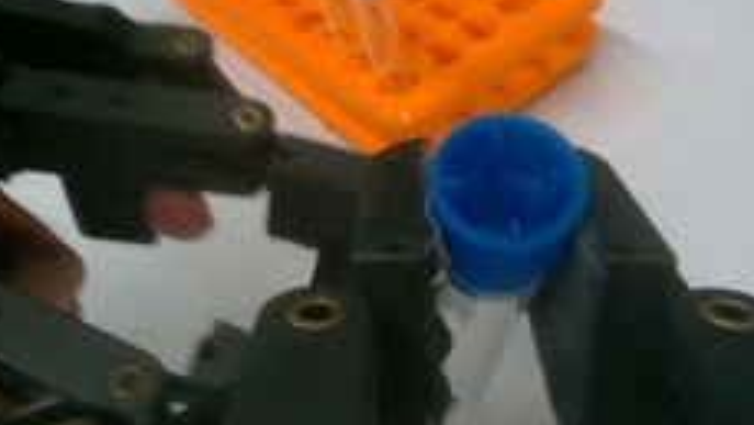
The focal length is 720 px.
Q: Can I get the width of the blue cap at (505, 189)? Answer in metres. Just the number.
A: 0.02
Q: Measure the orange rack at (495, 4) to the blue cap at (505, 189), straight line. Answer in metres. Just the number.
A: 0.24
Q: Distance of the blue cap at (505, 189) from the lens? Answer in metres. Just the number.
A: 0.09
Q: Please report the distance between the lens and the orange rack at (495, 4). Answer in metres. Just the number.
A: 0.31
